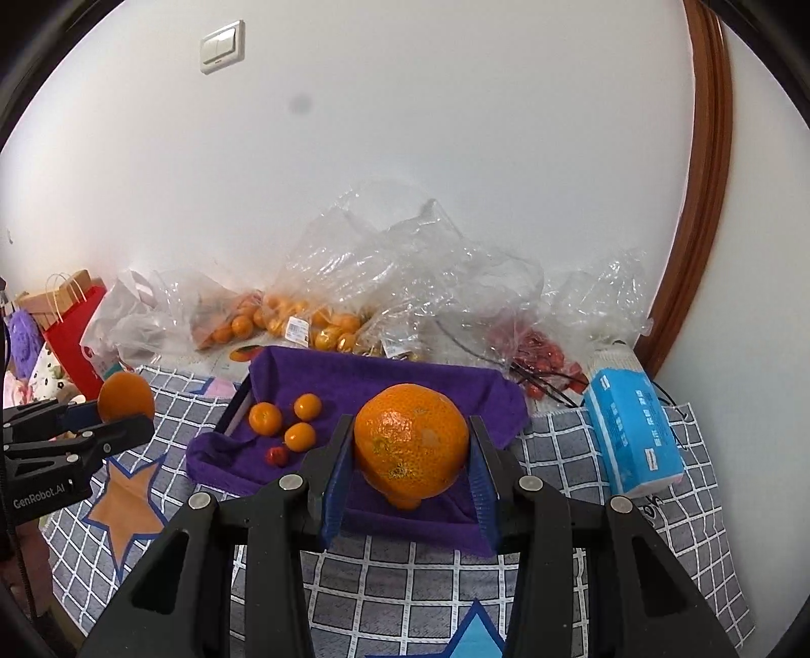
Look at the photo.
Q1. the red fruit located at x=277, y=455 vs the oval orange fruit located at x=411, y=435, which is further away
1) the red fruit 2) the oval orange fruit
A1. 1) the red fruit

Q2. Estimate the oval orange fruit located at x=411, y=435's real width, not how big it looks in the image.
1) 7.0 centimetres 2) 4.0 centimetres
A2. 2) 4.0 centimetres

